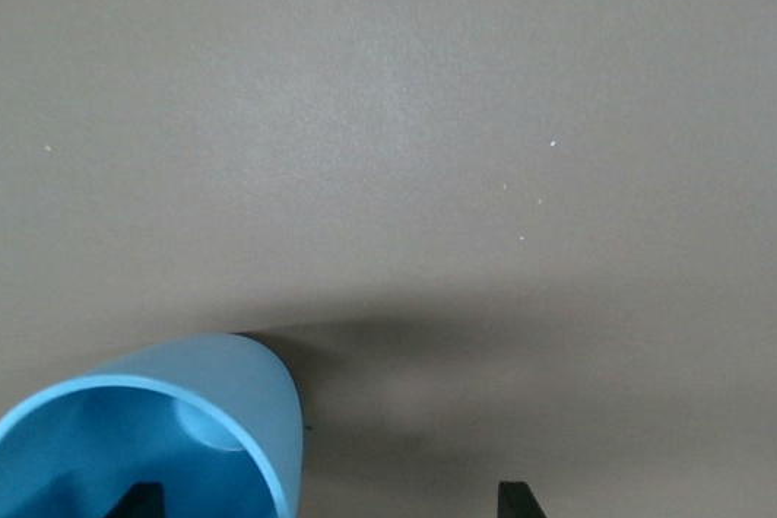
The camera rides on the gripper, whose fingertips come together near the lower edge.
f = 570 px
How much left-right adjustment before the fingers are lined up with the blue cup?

7.9cm left, more or less.

